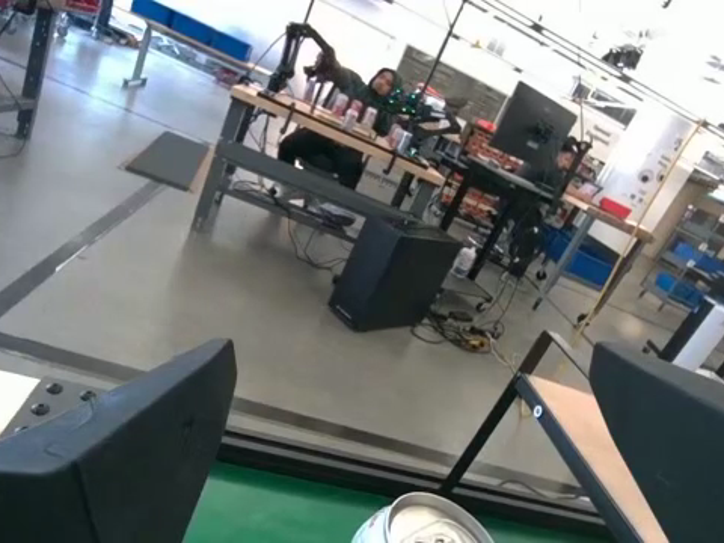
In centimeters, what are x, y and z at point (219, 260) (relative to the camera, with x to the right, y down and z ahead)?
(-78.2, -6.1, 269.8)

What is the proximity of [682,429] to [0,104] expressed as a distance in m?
3.620

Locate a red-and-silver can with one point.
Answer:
(420, 524)

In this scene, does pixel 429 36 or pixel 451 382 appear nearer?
pixel 451 382

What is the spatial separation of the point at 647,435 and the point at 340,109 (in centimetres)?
280.0

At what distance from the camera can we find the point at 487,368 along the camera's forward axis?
2820 mm

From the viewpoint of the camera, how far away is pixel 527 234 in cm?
350.6

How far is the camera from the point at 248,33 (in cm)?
354.7

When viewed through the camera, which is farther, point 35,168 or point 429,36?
point 429,36

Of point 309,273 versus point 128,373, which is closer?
point 128,373

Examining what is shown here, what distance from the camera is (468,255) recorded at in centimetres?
360.3

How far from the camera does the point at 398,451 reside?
6.068 feet

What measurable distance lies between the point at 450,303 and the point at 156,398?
320.9cm

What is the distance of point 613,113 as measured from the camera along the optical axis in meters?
4.791

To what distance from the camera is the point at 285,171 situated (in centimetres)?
248.4

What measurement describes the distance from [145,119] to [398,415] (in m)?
3.516

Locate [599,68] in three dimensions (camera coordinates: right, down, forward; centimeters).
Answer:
(226.7, -193.5, 460.5)

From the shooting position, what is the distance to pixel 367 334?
103.03 inches
